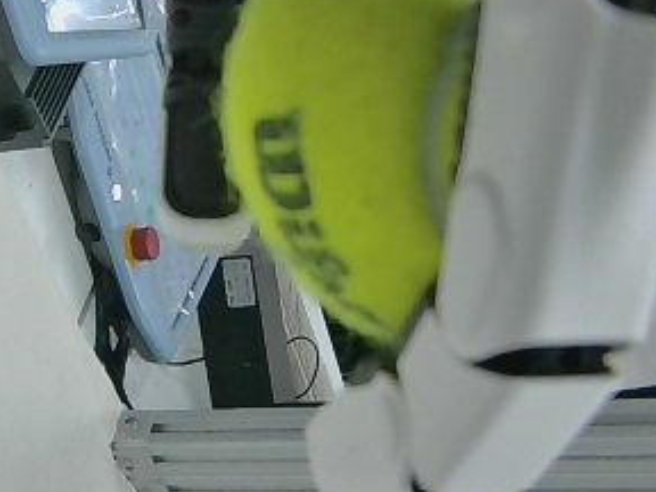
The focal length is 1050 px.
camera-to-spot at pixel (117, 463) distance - 694 millimetres
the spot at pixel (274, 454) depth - 688 millimetres
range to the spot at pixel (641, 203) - 81 millimetres
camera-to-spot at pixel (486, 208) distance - 84 millimetres
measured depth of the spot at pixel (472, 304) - 87 millimetres
